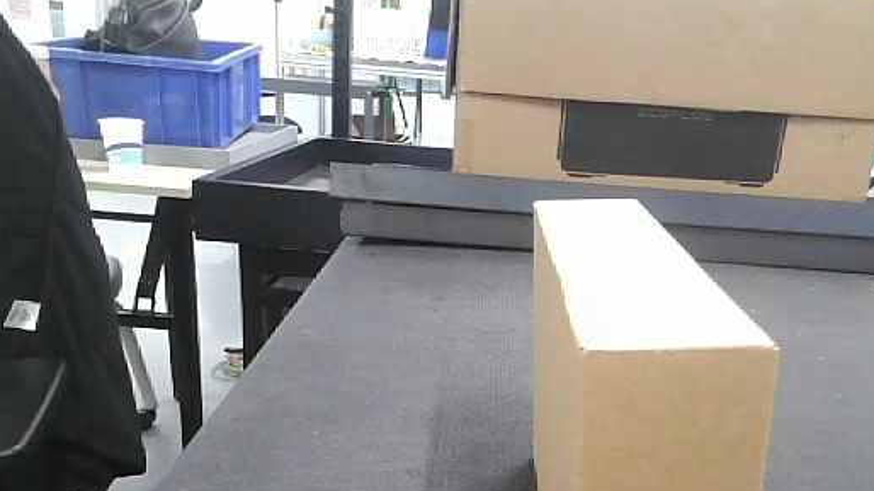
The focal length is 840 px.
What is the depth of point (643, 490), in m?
0.239
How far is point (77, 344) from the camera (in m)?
0.949
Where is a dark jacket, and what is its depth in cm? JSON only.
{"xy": [28, 238], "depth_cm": 90.8}
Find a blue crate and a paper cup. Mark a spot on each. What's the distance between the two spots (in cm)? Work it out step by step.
Blue crate: at (198, 102), depth ≈ 152.4 cm
Paper cup: at (121, 131), depth ≈ 143.9 cm
Offset across the image ≈ 12.6 cm
Depth offset = 152.4 - 143.9 = 8.5 cm
Distance = √(offset across the image² + depth offset²) = √(12.6² + 8.5²) = 15.2 cm
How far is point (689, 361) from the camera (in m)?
0.226
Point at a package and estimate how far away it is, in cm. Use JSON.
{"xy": [643, 84], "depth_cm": 89.8}
